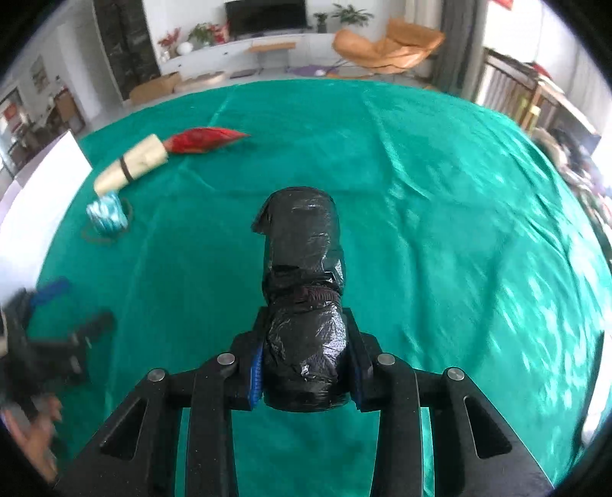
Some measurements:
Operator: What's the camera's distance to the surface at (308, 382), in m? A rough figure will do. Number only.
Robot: 0.08
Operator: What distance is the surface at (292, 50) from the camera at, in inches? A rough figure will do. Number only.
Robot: 71
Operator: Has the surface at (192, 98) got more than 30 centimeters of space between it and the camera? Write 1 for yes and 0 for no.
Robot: 1
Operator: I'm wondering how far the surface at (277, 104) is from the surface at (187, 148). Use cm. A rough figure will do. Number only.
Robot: 16
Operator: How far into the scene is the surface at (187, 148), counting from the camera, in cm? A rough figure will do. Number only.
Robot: 24
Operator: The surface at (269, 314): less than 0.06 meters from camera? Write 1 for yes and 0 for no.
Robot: 0
